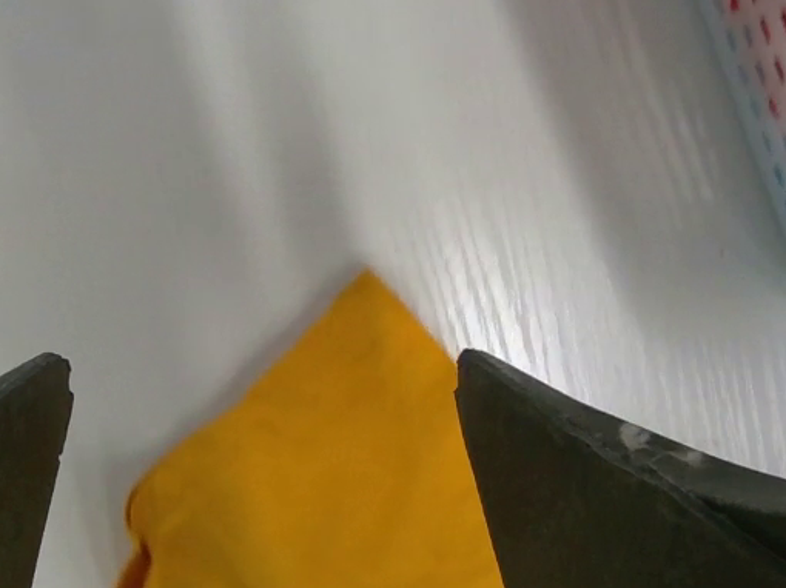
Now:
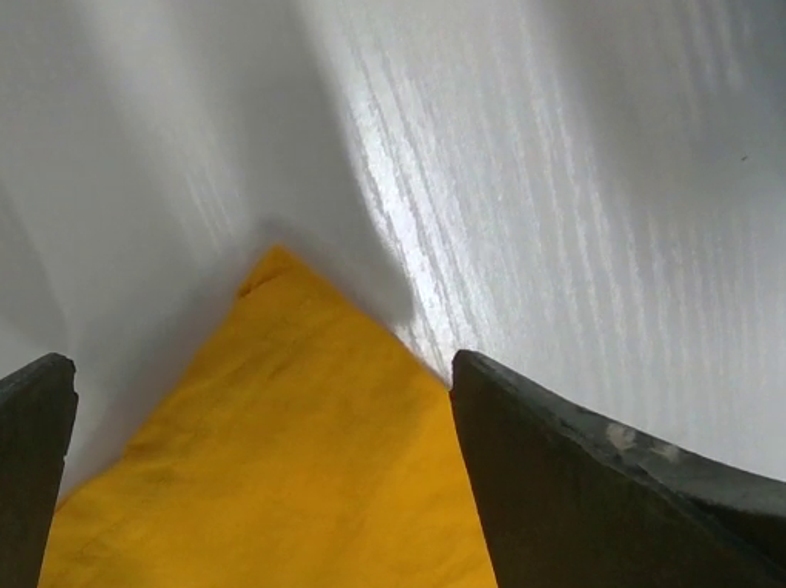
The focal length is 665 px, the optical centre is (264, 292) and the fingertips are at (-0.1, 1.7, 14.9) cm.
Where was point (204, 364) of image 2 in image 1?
[302, 349]
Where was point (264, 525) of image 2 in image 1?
[327, 491]
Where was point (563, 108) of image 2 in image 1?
[574, 199]
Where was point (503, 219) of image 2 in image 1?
[530, 270]
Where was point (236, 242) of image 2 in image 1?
[338, 262]
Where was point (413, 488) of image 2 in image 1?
[450, 478]
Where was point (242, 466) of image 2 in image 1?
[316, 436]
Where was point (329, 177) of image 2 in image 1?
[406, 227]
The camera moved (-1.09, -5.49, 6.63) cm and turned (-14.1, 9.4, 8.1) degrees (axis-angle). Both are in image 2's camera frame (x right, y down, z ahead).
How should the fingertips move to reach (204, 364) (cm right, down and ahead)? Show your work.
Match in image 1: (302, 349)
Lens distortion: small
Corrected for the turn = (302, 349) rotated by (14.1, -9.4, -8.1) degrees = (188, 186)
Shift in y = 186 - 364 = -178 px
Pixels from centre = 186 - 292 = -106 px
Depth = (focal length · move down - pixels from centre · move ahead) / shift = (665 · (-5.49) - (-106) · 6.63) / (-178) = (-3650.85 - (-702.78)) / (-178) = -2948.07 / (-178) = 16.6 cm
Right of the camera = (x - centre x) · depth / focal length = (204 - 264) · 16.6 / 665 = -1.5 cm
Down from the camera = (y - centre y) · depth / focal length = (364 - 292) · 16.6 / 665 = 1.8 cm
Offset = (right, down, depth) - fingertips = (-1.5, 1.8, 16.6) - (-0.1, 1.7, 14.9) = (-1.4, 0.1, 1.7) cm
Between the fingers? maybe
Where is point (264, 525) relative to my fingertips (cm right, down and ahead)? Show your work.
Match in image 1: (327, 491)
Lens distortion: small
Corrected for the turn = (327, 491) rotated by (14.1, -9.4, -8.1) degrees = (232, 319)
Shift in y = 319 - 525 = -206 px
Pixels from centre = 319 - 292 = 27 px
Depth = (focal length · move down - pixels from centre · move ahead) / shift = (665 · (-5.49) - 27 · 6.63) / (-206) = (-3650.85 - 179.01) / (-206) = -3829.86 / (-206) = 18.6 cm
Right of the camera = (x - centre x) · depth / focal length = (264 - 264) · 18.6 / 665 = 0.0 cm
Down from the camera = (y - centre y) · depth / focal length = (525 - 292) · 18.6 / 665 = 6.5 cm
Offset = (right, down, depth) - fingertips = (0.0, 6.5, 18.6) - (-0.1, 1.7, 14.9) = (0.1, 4.8, 3.7) cm
Between the fingers? no
